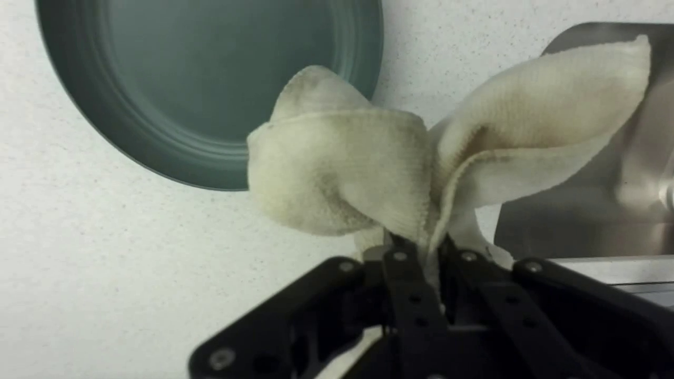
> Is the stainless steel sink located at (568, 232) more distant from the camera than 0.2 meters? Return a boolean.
True
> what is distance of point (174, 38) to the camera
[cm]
31.4
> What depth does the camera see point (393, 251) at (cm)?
13.1
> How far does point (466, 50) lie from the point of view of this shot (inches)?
13.5
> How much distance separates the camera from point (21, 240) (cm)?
39.2
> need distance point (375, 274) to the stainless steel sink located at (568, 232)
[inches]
16.5
